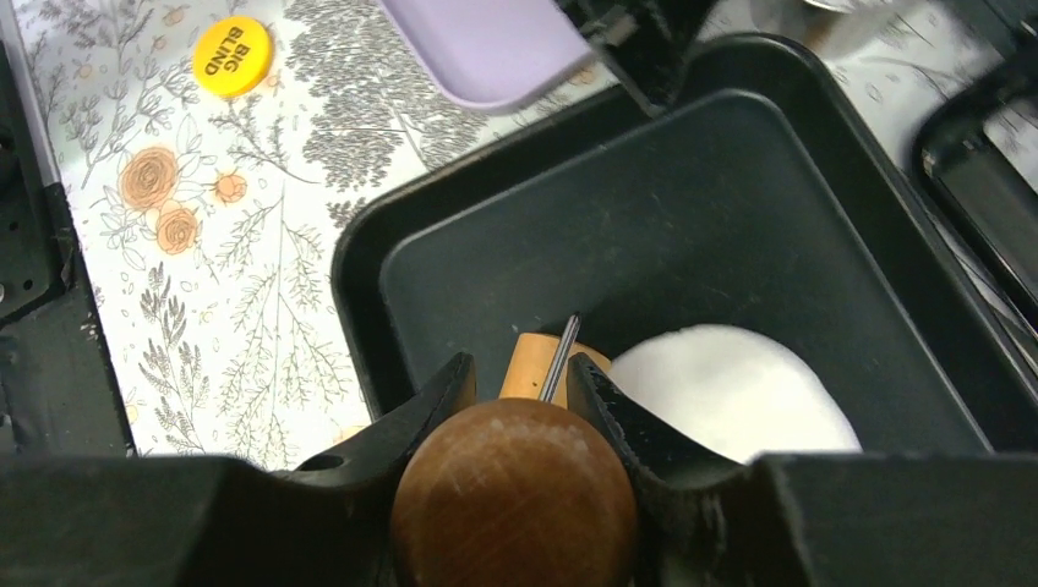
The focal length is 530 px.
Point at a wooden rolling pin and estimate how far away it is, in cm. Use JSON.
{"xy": [513, 506], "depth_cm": 6.7}
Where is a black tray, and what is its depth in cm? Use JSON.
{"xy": [726, 213], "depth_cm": 24.3}
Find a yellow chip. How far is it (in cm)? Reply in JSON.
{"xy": [235, 48], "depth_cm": 30.9}
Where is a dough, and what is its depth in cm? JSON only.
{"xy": [711, 376], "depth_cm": 21.9}
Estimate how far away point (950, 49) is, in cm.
24.0
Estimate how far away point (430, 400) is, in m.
0.106
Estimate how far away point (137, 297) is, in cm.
29.5
